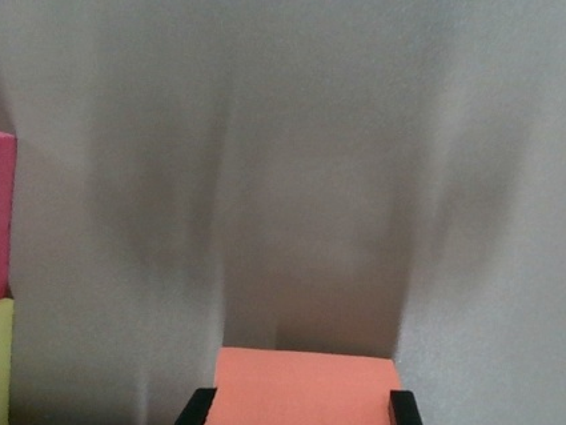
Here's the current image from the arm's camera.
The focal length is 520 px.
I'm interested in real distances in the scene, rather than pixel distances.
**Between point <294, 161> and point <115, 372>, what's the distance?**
~108mm

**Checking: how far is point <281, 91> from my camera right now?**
It's roughly 174mm from the lens.

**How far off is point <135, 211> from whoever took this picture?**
I'd say 190mm.

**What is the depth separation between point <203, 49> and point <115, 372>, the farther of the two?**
28mm, approximately.

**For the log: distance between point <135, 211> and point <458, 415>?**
Close to 141mm.

